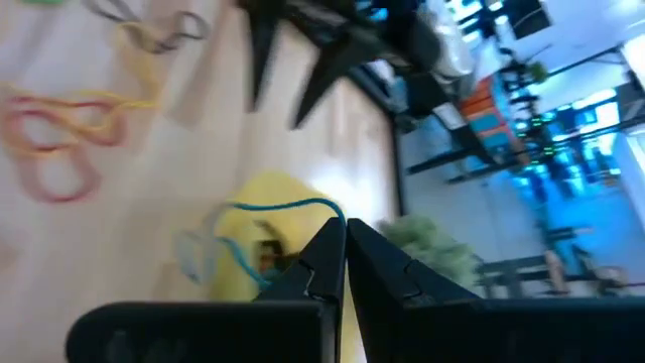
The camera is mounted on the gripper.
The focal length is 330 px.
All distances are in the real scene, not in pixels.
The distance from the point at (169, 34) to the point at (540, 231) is one hundred eighty-two inches.
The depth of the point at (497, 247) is one hundred forty-eight inches.
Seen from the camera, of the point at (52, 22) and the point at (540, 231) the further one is the point at (540, 231).
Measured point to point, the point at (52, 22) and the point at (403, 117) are twenty-four inches apart.
